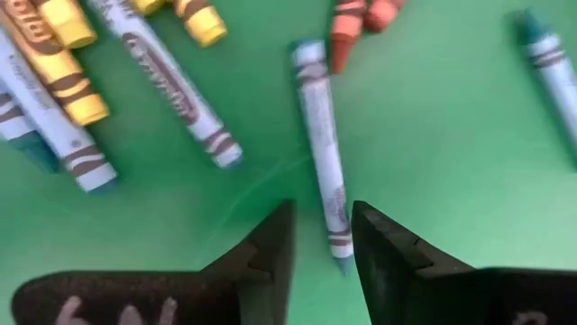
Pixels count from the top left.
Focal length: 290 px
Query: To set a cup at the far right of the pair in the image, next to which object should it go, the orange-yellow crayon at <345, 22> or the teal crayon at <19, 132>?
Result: The orange-yellow crayon
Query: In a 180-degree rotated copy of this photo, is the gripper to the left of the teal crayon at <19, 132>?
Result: Yes
